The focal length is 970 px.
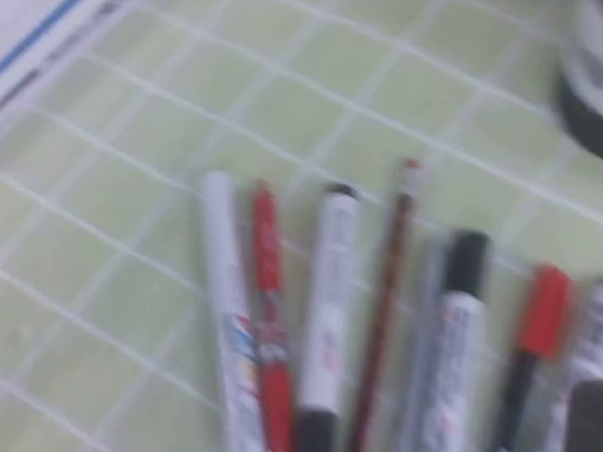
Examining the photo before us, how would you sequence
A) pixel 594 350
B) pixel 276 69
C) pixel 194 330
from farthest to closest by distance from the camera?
pixel 276 69, pixel 194 330, pixel 594 350

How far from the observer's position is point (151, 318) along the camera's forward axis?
0.421 metres

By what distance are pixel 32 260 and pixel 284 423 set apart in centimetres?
14.6

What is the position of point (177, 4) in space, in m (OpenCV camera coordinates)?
(-0.065, -0.117, 0.514)

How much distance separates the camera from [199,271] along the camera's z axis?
1.416 feet

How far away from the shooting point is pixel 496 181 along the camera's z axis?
0.442 m

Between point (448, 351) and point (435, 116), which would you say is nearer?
point (448, 351)

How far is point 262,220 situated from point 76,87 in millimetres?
133

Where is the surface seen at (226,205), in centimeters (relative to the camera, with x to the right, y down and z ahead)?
(-3.4, -0.9, 44.2)

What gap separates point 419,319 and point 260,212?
0.282 ft

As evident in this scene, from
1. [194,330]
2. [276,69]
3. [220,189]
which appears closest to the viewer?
[194,330]

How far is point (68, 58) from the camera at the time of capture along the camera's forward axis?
1.647 ft

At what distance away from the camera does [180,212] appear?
44.8 centimetres

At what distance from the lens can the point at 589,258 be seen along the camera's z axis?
41.8 centimetres

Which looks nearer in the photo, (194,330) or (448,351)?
(448,351)

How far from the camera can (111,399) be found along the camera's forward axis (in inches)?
15.87

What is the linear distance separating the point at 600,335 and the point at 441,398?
0.221 feet

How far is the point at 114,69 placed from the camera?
0.496 metres

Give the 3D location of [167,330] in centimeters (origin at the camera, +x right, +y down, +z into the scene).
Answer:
(-5.8, 4.6, 41.7)

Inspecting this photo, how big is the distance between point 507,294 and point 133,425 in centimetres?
16.6

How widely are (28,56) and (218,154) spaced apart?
11.5 centimetres

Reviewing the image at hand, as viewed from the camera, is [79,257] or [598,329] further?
[79,257]

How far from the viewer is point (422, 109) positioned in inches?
18.33
